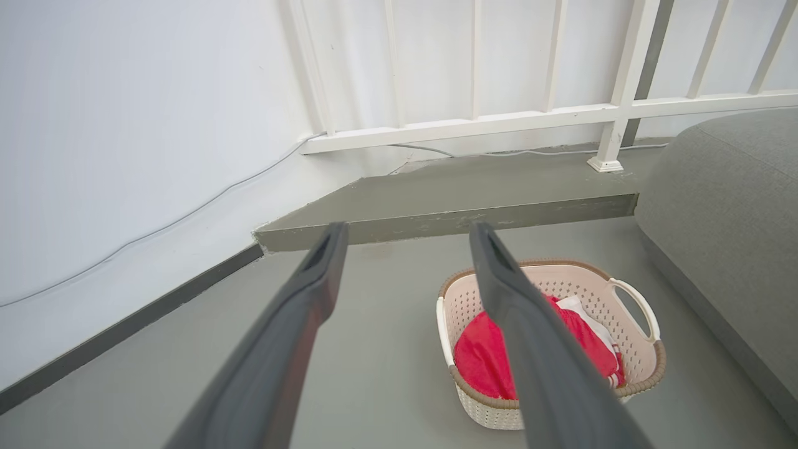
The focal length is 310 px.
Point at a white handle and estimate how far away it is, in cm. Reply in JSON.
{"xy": [439, 306], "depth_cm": 46.2}
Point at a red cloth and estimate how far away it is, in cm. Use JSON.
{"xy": [480, 353], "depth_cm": 49.2}
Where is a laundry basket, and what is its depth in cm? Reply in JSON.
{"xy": [563, 278], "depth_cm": 53.5}
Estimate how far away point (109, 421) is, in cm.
51.5
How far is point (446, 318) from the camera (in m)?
0.48
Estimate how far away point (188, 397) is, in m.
0.54
